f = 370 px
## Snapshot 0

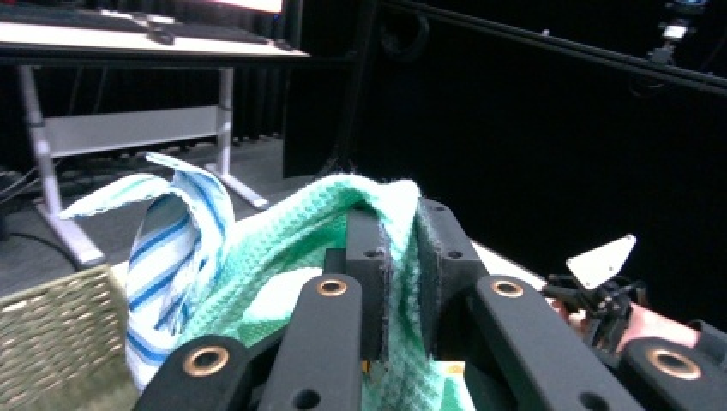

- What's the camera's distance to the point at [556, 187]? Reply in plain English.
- The point at [556, 187] sits about 4.3 feet away.
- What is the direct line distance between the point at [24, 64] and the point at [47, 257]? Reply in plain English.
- It comes to 2.4 feet.
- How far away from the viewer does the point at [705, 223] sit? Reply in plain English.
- Around 3.5 feet.
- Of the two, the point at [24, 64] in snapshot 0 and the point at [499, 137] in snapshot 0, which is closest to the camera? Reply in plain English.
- The point at [24, 64] in snapshot 0 sits closer.
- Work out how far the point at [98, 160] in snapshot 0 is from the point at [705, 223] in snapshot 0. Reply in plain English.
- Around 8.2 feet, point to point.
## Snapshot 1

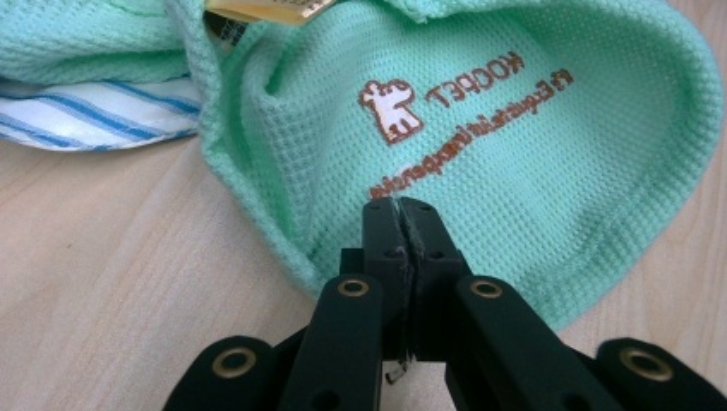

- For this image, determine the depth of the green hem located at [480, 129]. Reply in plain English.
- I'd say 0.4 feet.
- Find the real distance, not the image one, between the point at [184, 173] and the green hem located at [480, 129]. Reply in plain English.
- I'd say 0.3 feet.
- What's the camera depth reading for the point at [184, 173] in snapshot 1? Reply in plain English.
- Close to 0.4 feet.
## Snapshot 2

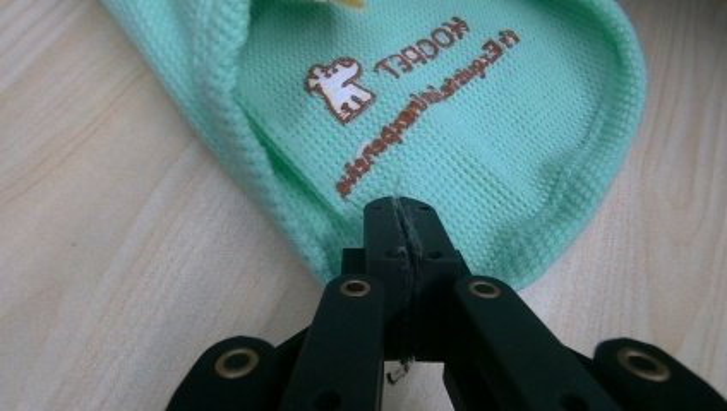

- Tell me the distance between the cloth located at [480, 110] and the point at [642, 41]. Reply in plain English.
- Looks like 0.3 feet.
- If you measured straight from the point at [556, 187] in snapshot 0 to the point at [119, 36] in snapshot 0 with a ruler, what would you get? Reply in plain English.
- Estimated: 5.0 feet.
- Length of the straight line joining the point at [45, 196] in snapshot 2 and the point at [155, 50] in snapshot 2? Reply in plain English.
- I get 0.2 feet.
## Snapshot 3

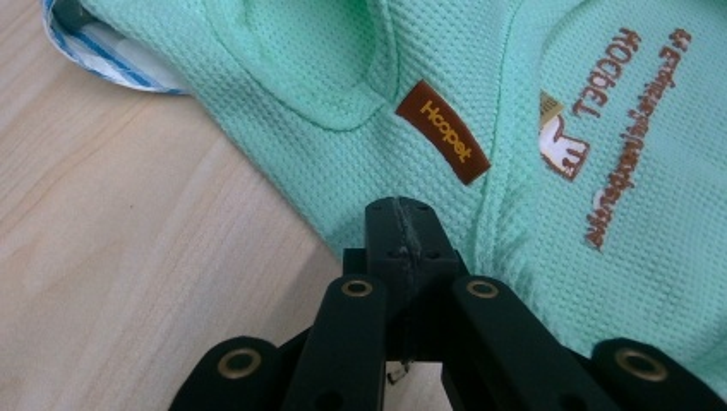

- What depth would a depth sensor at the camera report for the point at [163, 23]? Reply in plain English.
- I'd estimate 0.4 feet.
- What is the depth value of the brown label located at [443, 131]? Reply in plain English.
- The depth is 0.3 feet.
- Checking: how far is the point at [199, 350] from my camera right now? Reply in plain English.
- 0.3 feet.
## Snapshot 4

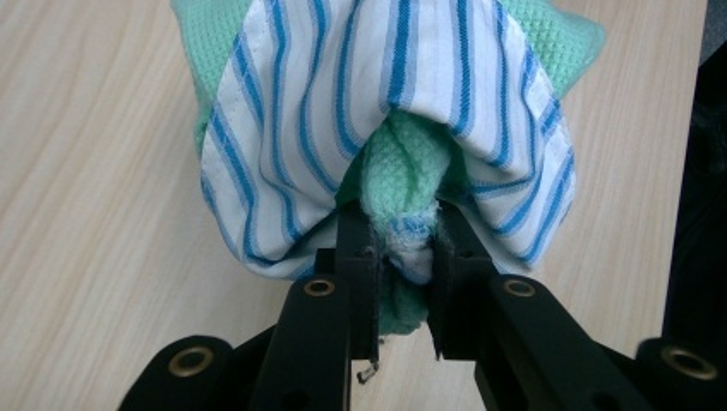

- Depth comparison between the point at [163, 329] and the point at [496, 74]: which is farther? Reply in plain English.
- The point at [163, 329] sits farther back.
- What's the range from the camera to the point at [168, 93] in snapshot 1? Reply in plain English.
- It's about 0.4 feet away.
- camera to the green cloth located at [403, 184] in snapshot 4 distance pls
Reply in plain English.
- 0.3 feet from the camera.
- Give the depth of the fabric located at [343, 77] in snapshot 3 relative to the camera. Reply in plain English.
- The fabric located at [343, 77] in snapshot 3 sits about 0.4 feet away.
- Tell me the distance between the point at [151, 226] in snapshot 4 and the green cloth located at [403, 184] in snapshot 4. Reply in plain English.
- Close to 0.6 feet.
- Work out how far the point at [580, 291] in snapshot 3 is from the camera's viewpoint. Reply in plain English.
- Looks like 0.3 feet.
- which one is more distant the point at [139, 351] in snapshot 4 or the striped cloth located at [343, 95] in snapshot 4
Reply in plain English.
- The point at [139, 351] in snapshot 4 is the more distant one.
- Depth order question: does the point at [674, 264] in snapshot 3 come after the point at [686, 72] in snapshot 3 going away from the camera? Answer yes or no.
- no
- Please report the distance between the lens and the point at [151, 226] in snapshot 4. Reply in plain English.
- Roughly 0.7 feet from the viewpoint.
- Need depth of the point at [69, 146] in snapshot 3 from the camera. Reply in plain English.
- 0.4 feet.
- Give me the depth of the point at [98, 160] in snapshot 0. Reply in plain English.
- Looks like 6.1 feet.
